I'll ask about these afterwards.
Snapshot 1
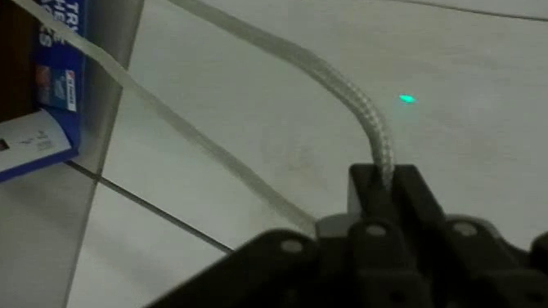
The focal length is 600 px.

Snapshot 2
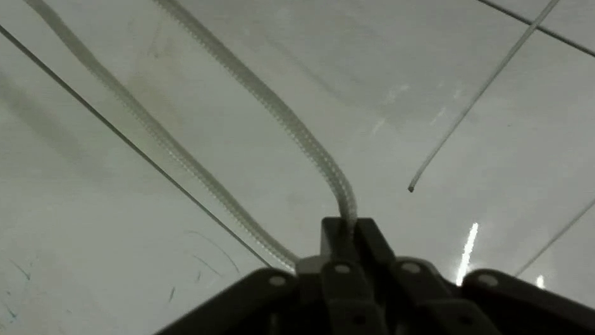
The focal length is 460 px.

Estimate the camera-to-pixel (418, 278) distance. Around 124 mm.
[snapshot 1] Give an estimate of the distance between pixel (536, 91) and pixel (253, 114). 253 mm or so.
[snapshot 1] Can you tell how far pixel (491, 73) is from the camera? 442 mm.
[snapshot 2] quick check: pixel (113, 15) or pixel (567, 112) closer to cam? Should be pixel (567, 112).
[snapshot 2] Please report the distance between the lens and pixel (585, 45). It's 285 mm away.
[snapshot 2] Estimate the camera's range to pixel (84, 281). 581 mm from the camera.
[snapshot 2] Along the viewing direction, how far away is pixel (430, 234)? About 358 mm from the camera.
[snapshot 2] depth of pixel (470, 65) Approximately 313 mm.
